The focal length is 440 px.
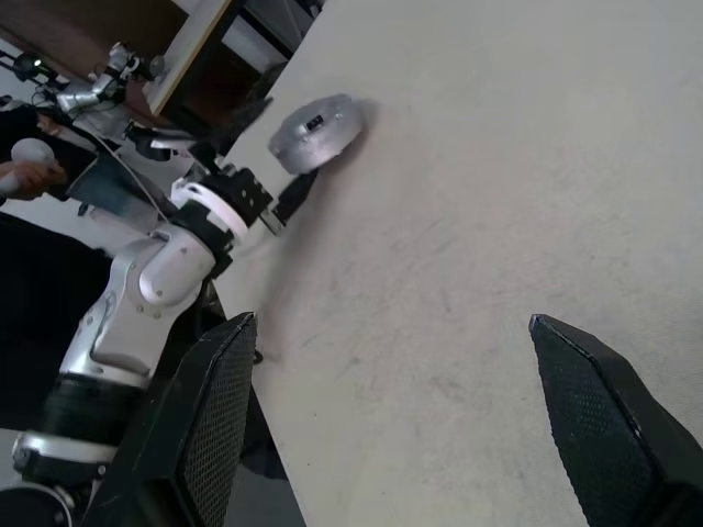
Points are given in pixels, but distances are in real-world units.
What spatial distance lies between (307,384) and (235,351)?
0.757ft

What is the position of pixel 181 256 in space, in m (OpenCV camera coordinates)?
(-0.122, -0.005, 0.319)

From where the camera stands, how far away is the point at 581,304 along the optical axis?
0.636 feet

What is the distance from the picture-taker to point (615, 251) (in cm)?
19.4

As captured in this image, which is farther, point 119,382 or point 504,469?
point 119,382

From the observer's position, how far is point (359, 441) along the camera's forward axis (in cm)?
25.2

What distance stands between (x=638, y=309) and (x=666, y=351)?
20 mm

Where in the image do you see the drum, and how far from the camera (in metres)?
[316, 131], 0.390 metres

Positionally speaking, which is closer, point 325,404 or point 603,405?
point 603,405

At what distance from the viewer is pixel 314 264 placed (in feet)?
1.229

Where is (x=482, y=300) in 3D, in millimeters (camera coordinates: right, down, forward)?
(73, 20, 233)

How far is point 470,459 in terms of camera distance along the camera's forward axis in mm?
200

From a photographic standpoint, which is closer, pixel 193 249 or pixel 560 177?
pixel 560 177

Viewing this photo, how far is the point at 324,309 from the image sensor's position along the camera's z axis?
1.103ft

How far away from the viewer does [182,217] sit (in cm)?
33.2

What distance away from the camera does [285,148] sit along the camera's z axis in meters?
0.405

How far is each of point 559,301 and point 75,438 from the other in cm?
29.2

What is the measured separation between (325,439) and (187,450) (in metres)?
0.225
